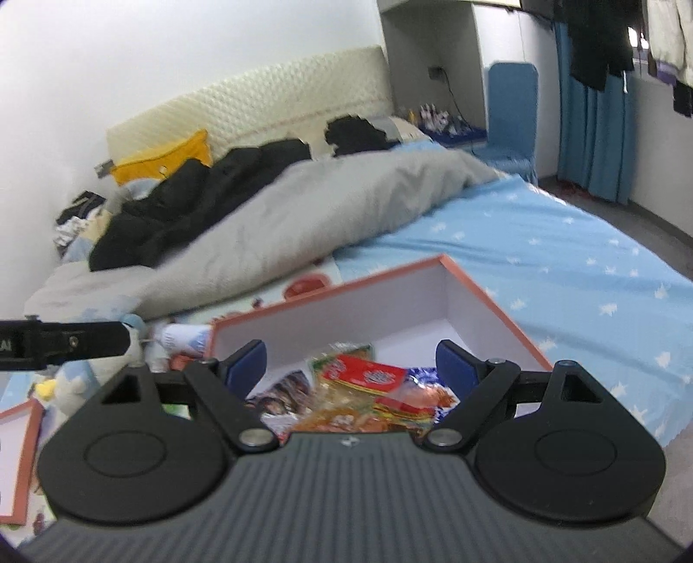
[request] Hey, which is nearer the camera, the surface at column 601, row 360 or the surface at column 254, row 32?
Options: the surface at column 254, row 32 | the surface at column 601, row 360
[reply] the surface at column 601, row 360
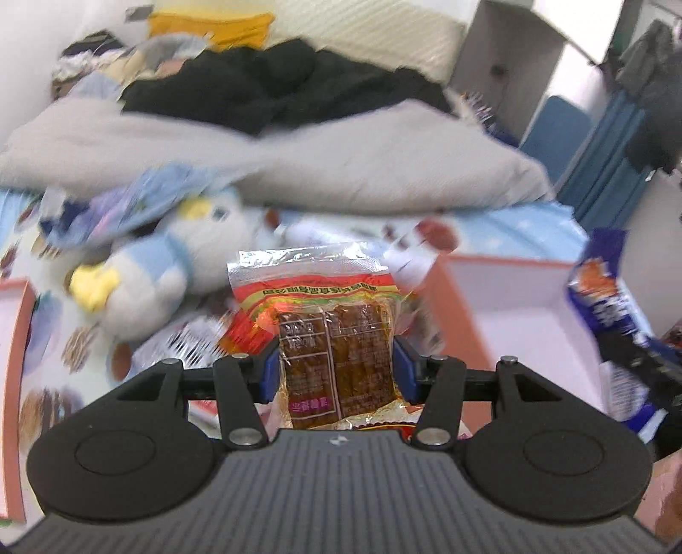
[request] Hey, which is nearer the camera, the surface at column 284, row 402 or the surface at column 111, row 74?
Options: the surface at column 284, row 402 | the surface at column 111, row 74
[reply] the surface at column 284, row 402
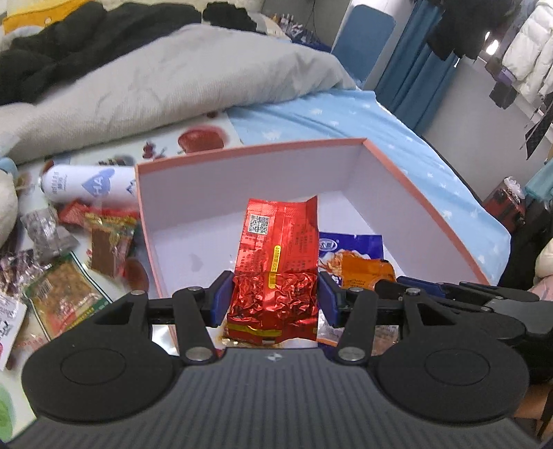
[request] Hey, which is nearer the camera, the white bottle near column 86, row 183 or the grey duvet near column 173, row 76?
Options: the white bottle | the grey duvet
[reply] the white bottle
